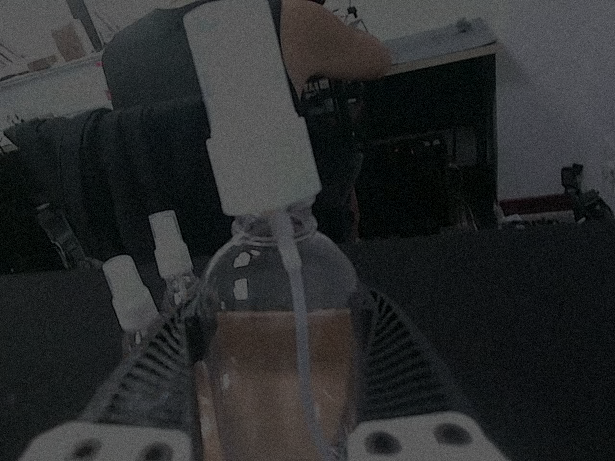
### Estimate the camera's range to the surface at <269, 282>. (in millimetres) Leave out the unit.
112

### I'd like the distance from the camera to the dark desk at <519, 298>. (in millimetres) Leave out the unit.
318

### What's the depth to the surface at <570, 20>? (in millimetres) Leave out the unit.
1277

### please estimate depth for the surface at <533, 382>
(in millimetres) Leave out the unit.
263

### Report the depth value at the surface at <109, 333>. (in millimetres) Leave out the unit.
416

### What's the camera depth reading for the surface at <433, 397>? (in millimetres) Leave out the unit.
86

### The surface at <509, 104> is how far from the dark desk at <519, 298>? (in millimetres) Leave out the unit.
1407

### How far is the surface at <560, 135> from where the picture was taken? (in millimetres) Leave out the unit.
1504

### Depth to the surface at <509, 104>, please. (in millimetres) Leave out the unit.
1517

